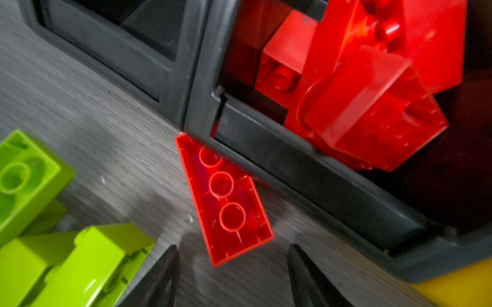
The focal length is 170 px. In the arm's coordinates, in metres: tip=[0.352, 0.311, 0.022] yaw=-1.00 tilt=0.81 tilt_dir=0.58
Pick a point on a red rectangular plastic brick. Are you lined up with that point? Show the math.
Red rectangular plastic brick: at (234, 223)
Going straight down, the gripper lands at: (233, 252)
Error right in the image ≈ 0.001 m
Error up in the image ≈ 0.014 m
Image right, in the arm's axes = (cos(yaw), sin(yaw)) = (cos(-1.00), sin(-1.00)) = (0.540, -0.841)
Image up, in the arm's axes = (-sin(yaw), cos(yaw)) = (0.841, 0.540)
Move = error right × image right + error up × image up = 0.001 × (0.540, -0.841) + 0.014 × (0.841, 0.540) = (0.012, 0.007) m
Goal = tip + move = (0.352, 0.311) + (0.012, 0.007) = (0.364, 0.318) m
Length of the move = √(0.012² + 0.007²) = 0.014 m
Lined up (within 0.02 m)? 0.014 < 0.02, so yes
